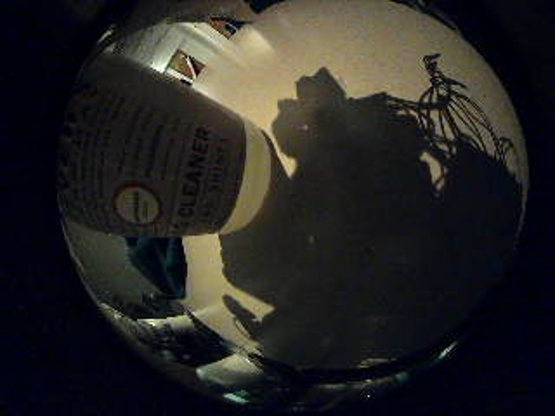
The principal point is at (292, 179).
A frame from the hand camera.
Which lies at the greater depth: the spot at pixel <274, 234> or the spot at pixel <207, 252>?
spot at pixel <207, 252>
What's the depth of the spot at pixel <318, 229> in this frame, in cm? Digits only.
5.9
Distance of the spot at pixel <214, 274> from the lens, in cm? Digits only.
9.4
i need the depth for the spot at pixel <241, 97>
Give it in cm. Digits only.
11.5
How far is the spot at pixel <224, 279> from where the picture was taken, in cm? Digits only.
8.6
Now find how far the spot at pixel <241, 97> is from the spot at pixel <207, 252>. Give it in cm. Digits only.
16.2
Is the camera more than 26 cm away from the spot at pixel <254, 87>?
no
